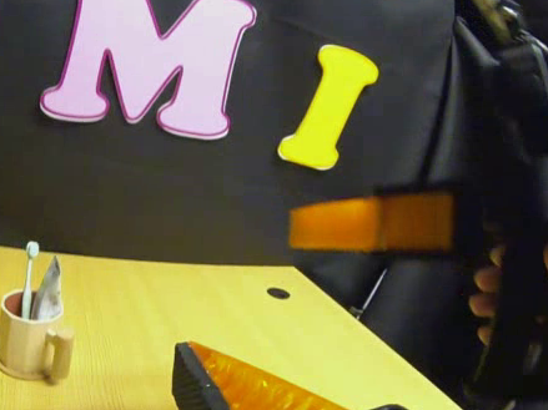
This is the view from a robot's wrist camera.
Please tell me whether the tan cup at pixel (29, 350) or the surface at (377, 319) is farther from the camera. the surface at (377, 319)
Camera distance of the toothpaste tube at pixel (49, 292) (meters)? 0.379 meters
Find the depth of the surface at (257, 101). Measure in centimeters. 75.8 centimeters
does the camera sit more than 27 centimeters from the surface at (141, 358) yes
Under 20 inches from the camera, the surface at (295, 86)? no
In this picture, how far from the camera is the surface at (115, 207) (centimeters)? 70.9 centimeters
